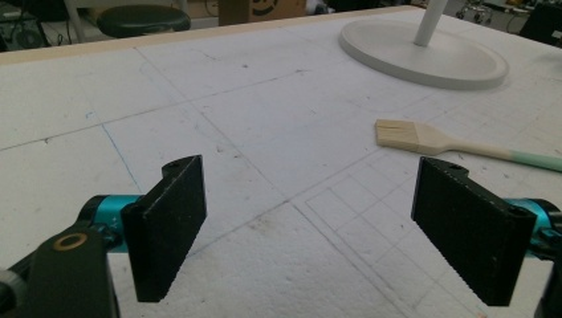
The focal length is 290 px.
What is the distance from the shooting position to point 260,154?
189 mm

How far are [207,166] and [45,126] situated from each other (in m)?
0.115

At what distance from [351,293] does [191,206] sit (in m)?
0.082

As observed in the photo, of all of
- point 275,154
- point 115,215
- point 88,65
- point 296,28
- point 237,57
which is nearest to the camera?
point 115,215

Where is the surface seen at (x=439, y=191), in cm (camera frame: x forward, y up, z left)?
(8.9, -1.0, -4.9)

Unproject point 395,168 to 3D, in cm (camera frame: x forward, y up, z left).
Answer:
(19.3, -0.7, -7.7)

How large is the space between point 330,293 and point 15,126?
21.9 centimetres

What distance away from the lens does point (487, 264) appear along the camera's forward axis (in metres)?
0.068

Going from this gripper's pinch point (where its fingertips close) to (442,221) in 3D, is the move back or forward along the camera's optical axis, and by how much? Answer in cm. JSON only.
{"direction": "back", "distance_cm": 2.6}

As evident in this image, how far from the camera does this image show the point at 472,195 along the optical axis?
0.074 meters

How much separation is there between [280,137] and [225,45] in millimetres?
181

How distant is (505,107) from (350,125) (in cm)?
17.8

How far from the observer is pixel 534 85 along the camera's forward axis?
336 mm

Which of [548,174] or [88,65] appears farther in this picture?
[88,65]

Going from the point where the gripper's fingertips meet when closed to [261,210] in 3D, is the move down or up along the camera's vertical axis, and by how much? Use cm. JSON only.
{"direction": "down", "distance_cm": 2.0}

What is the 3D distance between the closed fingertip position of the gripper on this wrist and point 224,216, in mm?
57

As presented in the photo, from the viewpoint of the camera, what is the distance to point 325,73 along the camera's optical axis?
0.981 ft

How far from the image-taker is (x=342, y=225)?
152mm

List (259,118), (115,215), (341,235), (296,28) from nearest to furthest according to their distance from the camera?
(115,215) → (341,235) → (259,118) → (296,28)

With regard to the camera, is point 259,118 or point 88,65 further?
point 88,65

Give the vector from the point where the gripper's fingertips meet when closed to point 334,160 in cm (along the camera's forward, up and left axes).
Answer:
(7.9, 0.6, -2.6)

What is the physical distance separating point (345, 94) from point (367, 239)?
0.517 ft

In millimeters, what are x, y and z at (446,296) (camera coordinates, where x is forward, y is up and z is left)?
(128, -61, -74)

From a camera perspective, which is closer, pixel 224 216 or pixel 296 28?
pixel 224 216

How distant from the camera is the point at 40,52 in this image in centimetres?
27.1

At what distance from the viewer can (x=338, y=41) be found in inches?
15.03

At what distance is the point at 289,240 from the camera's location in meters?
0.142
